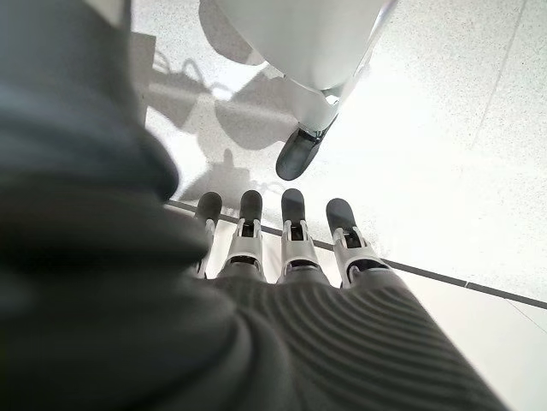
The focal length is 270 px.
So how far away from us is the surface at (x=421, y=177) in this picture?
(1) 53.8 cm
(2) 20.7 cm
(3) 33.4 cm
1

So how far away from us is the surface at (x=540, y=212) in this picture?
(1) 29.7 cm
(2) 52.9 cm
2

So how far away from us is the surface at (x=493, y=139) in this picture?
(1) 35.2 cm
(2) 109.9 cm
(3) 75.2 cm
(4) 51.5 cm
4

